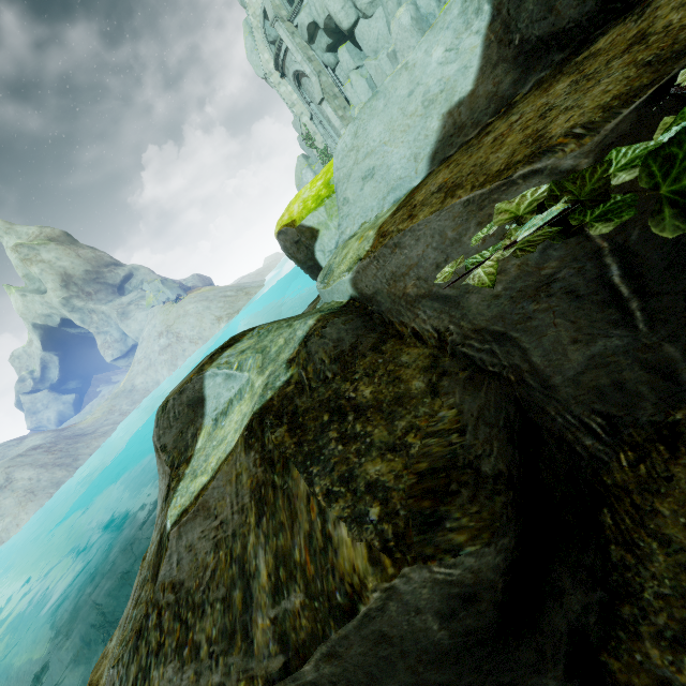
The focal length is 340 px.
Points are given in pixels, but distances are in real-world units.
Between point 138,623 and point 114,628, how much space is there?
2322 centimetres

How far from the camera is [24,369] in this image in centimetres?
6141

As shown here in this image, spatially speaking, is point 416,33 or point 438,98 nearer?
point 438,98

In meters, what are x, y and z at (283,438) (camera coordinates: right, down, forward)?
(-0.36, 0.58, 2.07)

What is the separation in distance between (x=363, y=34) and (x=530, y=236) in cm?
3266

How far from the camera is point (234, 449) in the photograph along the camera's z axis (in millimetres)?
2256

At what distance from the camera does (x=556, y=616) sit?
1271mm

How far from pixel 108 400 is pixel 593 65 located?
49669mm

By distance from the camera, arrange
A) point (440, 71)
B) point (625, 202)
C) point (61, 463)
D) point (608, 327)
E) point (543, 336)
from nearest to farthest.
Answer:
point (625, 202) → point (608, 327) → point (543, 336) → point (440, 71) → point (61, 463)

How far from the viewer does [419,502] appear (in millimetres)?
1377

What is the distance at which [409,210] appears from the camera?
2.43 m

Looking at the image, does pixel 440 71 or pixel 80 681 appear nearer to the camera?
pixel 440 71

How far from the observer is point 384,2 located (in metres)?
23.0

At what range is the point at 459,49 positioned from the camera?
96.7 inches

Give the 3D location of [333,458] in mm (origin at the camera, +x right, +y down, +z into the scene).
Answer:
(-47, 592, 1764)

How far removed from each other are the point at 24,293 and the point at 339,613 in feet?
233

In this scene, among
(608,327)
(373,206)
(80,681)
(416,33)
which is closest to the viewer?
(608,327)

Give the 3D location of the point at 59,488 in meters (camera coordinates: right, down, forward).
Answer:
(-22.33, 11.44, 27.02)

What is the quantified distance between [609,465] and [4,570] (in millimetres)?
34785

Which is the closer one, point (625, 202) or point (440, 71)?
point (625, 202)

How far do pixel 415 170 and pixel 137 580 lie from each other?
599 centimetres

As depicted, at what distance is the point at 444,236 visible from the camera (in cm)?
195

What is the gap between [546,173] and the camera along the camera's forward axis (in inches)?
58.0
